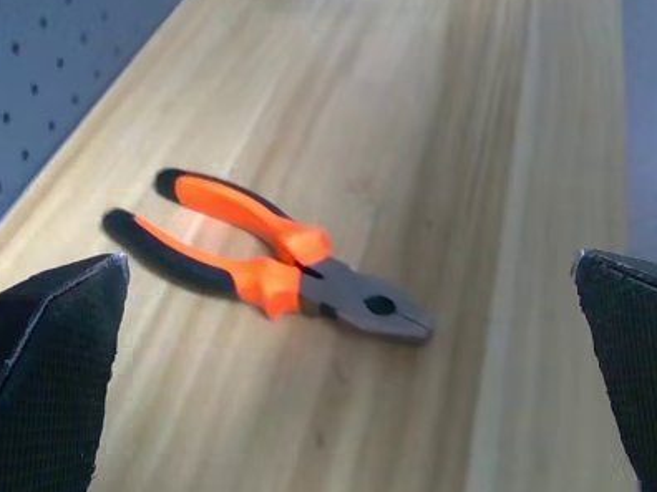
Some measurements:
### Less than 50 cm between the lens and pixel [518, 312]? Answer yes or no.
Yes

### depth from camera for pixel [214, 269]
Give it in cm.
About 27.2 cm from the camera.

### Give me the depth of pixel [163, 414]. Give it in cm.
Around 24.8 cm.

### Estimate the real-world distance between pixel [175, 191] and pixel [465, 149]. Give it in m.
Approximately 0.146 m.

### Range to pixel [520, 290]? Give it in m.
Somewhere near 0.274 m.

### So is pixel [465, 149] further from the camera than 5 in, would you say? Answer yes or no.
Yes

